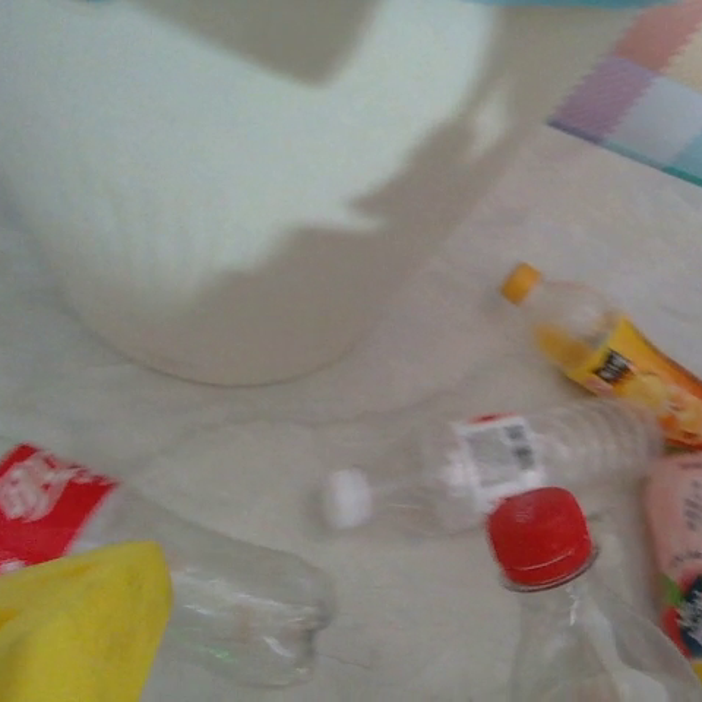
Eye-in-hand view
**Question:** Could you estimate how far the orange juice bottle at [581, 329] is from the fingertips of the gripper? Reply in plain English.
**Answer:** The orange juice bottle at [581, 329] lies roughly 34.7 cm from the fingertips.

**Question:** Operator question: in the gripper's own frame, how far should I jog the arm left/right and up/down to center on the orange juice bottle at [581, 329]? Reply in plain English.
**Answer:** To center the orange juice bottle at [581, 329] on the tool axis, the gripper moves 10.5 cm right and 9.7 cm down.

